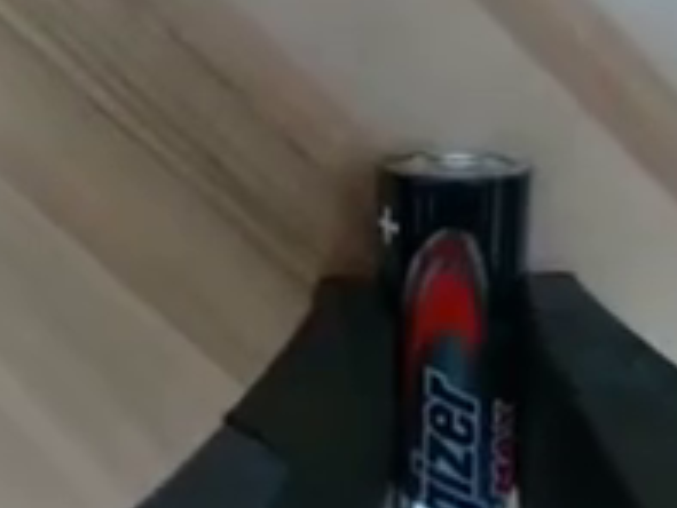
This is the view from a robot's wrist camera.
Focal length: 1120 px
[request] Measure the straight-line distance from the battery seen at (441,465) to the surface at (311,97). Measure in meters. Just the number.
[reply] 0.034
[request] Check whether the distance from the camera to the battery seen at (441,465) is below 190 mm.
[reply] Yep
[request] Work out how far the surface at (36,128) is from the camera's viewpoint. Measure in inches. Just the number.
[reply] 3.8
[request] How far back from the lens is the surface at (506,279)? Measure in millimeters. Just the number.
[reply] 96
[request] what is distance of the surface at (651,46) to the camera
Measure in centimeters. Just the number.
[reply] 10.0
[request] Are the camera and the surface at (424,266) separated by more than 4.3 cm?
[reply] Yep
